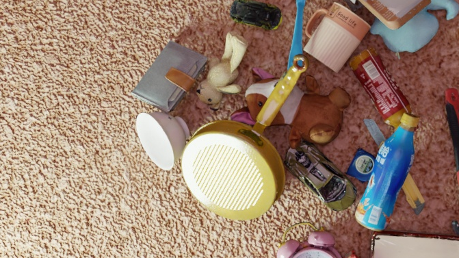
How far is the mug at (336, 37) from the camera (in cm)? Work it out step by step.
Endpoints: (350, 9), (315, 59)
Physical span ≈ 11.3 cm
Apparent span = √((350 - 315)² + (59 - 9)²) = 61 px
Focal length ≈ 630 px
Depth = focal length × physical span / apparent span = 630 × 11.3 / 61 = 116.7 cm
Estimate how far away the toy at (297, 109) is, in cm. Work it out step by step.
Endpoints: (242, 108), (346, 108)
Physical span ≈ 19.2 cm
Apparent span = 346 - 242 = 104 px
Depth = focal length × physical span / apparent span = 630 × 19.2 / 104 = 116.3 cm
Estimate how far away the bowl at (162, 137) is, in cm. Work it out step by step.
Endpoints: (162, 112), (163, 169)
Physical span ≈ 10.9 cm
Apparent span = √((163 - 162)² + (169 - 112)²) = 57 px
Depth = focal length × physical span / apparent span = 630 × 10.9 / 57 = 120.5 cm
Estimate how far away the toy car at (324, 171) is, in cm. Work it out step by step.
Endpoints: (290, 148), (352, 205)
Physical span ≈ 15.7 cm
Apparent span = √((352 - 290)² + (205 - 148)²) = 84 px
Depth = focal length × physical span / apparent span = 630 × 15.7 / 84 = 117.8 cm
